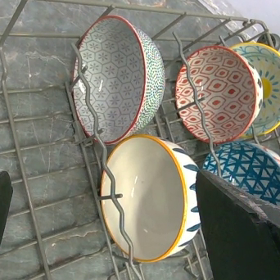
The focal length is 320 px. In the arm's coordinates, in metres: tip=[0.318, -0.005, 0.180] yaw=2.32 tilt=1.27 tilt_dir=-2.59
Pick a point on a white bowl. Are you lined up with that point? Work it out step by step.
White bowl: pixel (147, 197)
Spot straight below the gripper: (2, 212)
Error right in the image: about 0.108 m
Error up in the image: about 0.013 m
Image right, in the arm's axes = (cos(yaw), sin(yaw)) = (cos(2.32), sin(2.32)) = (-0.681, 0.732)
Image up, in the arm's axes = (-sin(yaw), cos(yaw)) = (-0.732, -0.681)
Move = error right * image right + error up * image up = 0.108 * (-0.681, 0.732) + 0.013 * (-0.732, -0.681) = (-0.083, 0.070) m
Goal = tip + move = (0.318, -0.005) + (-0.083, 0.070) = (0.235, 0.065) m
Length of the move = sqrt((-0.083)^2 + 0.070^2) = 0.109 m
Lined up (within 0.02 m)? 0.109 >= 0.02, so no
